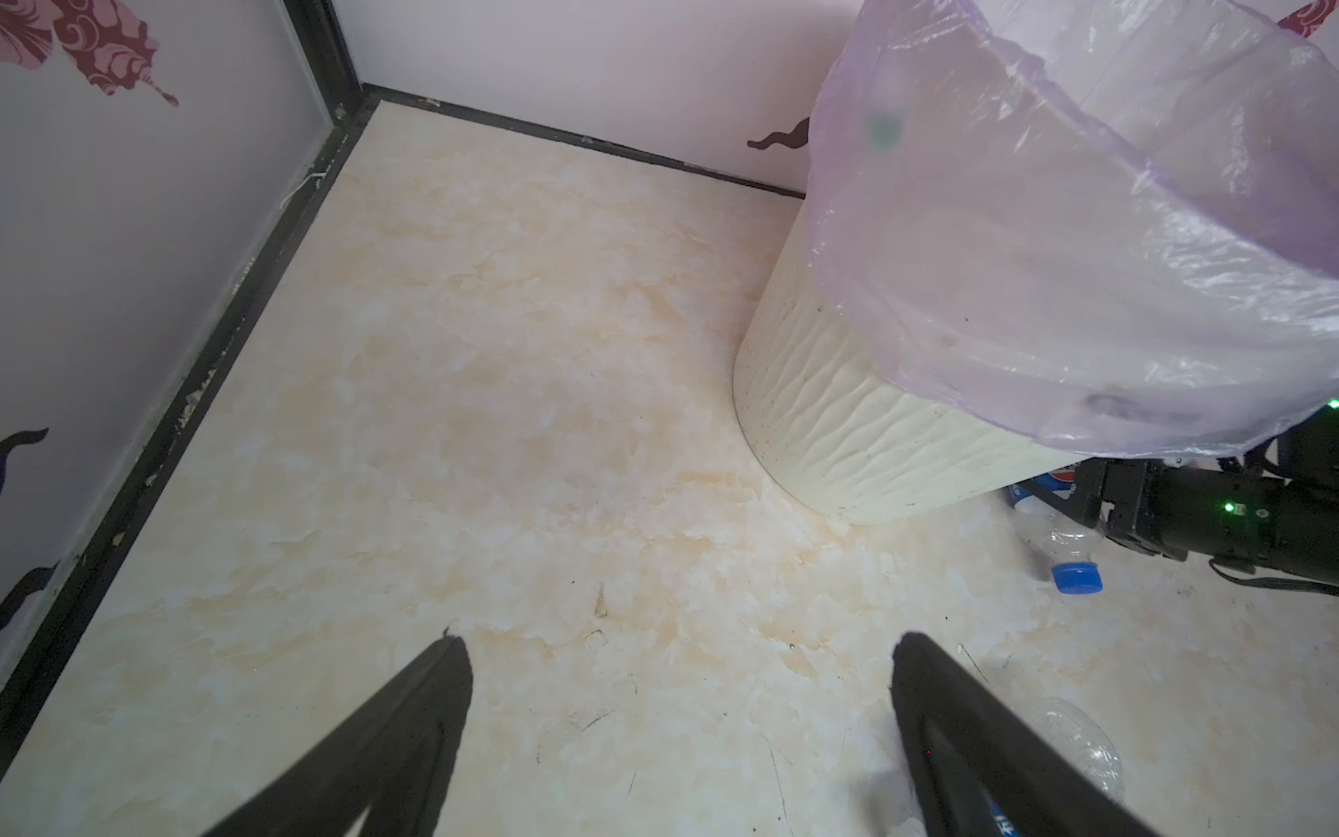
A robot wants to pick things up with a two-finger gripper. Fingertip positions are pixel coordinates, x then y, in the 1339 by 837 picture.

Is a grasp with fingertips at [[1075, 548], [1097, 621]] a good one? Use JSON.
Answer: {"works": false, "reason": "misses"}

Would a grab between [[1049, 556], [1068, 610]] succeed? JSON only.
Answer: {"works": true}

